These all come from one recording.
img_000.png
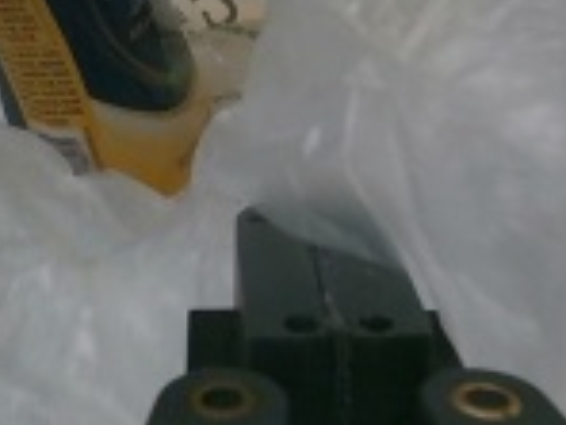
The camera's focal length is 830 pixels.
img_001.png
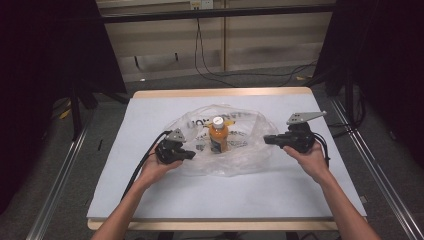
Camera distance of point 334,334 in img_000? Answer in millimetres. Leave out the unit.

81

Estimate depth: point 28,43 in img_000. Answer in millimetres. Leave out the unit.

193

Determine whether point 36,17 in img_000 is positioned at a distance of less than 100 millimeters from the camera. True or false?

false

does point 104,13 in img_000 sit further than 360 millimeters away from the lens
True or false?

false

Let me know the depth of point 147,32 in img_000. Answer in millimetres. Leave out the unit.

207

